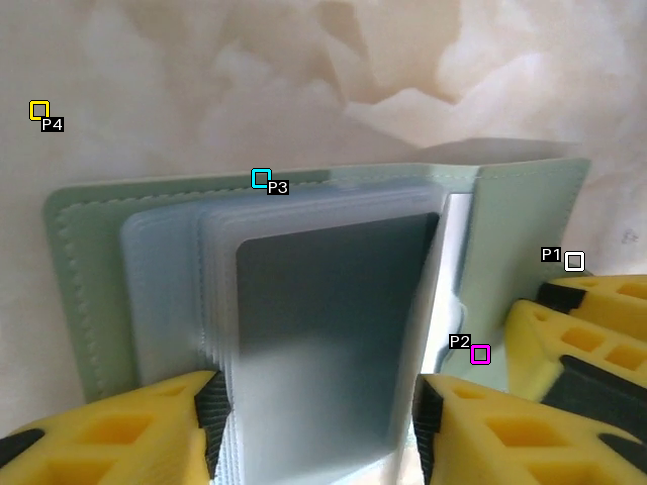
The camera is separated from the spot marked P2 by 15 cm.
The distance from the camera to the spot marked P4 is 7 cm.
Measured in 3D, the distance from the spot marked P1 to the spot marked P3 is 15 cm.
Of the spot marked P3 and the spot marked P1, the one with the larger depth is the spot marked P1.
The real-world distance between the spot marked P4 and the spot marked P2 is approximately 15 cm.
